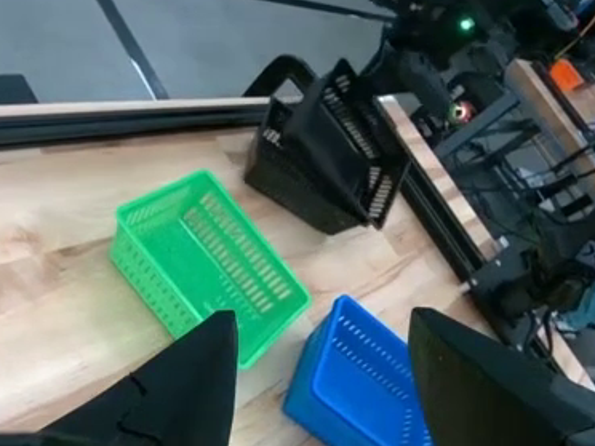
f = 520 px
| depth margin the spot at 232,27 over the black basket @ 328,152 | 188.1 centimeters |
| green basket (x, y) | 207,262 |
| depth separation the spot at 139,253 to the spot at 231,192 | 17.2 centimeters |
